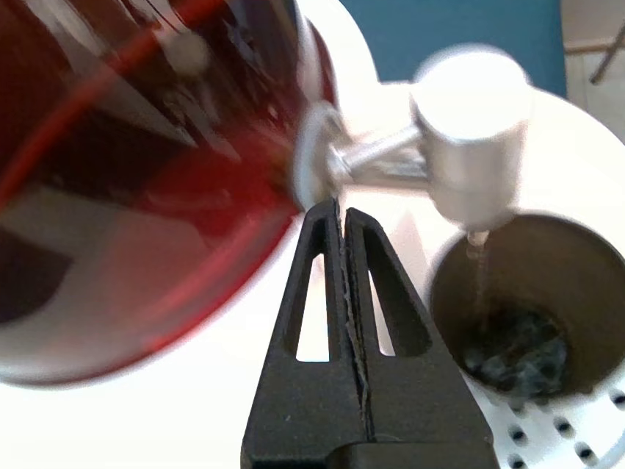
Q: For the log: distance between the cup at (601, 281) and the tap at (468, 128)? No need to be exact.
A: 14 cm
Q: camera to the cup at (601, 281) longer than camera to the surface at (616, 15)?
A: Nope
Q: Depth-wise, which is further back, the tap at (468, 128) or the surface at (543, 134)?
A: The surface at (543, 134)
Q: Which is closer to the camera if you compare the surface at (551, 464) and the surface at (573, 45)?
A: The surface at (551, 464)
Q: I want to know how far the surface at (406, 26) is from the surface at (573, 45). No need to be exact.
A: 61 cm
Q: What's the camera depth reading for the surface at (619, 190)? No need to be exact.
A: 36 cm
